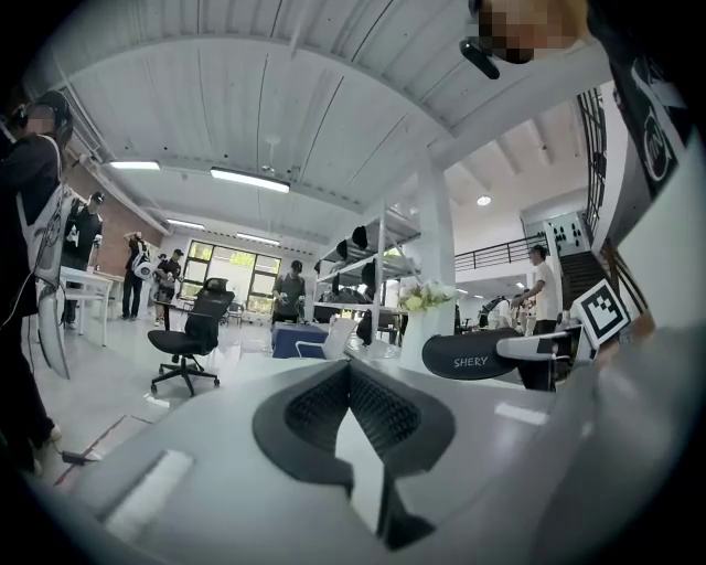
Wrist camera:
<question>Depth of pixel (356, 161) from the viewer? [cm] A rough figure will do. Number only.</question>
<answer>206</answer>
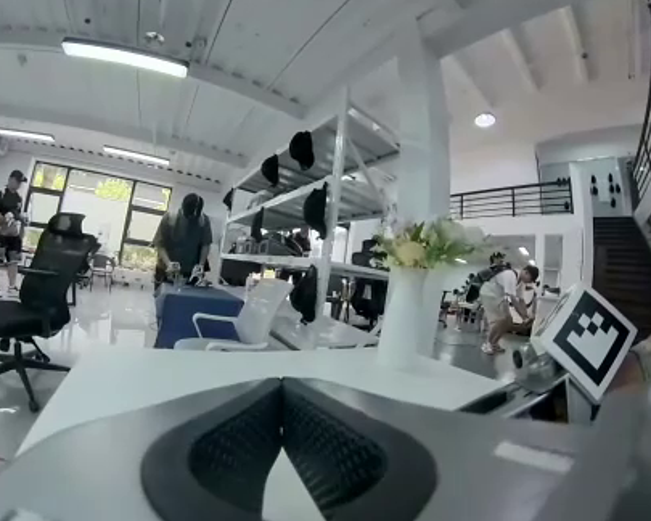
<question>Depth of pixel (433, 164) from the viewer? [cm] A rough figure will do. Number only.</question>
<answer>131</answer>
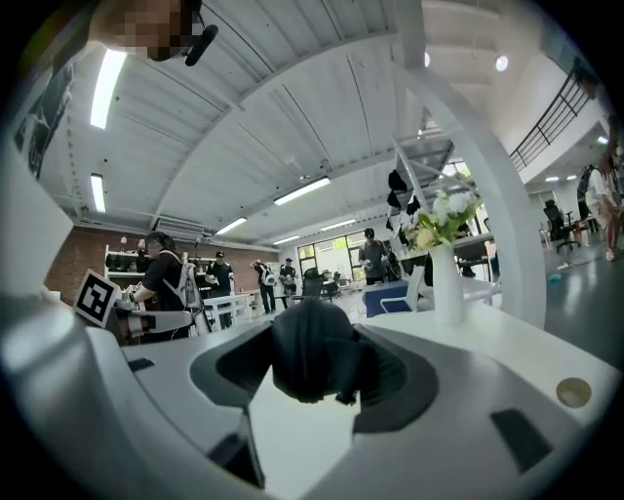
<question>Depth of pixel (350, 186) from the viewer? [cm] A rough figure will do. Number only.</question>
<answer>344</answer>
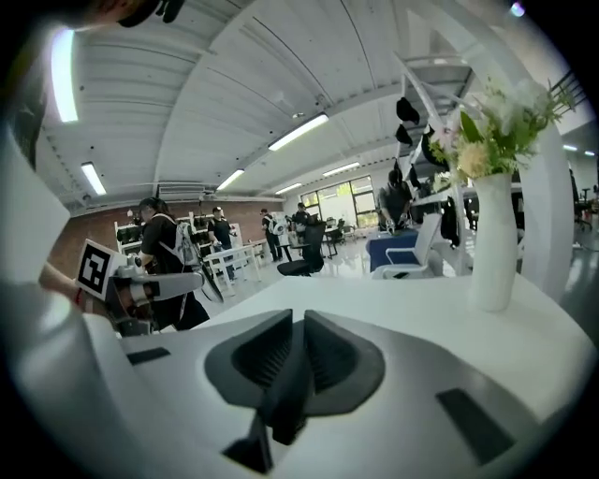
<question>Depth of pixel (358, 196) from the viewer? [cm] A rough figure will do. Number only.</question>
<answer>472</answer>
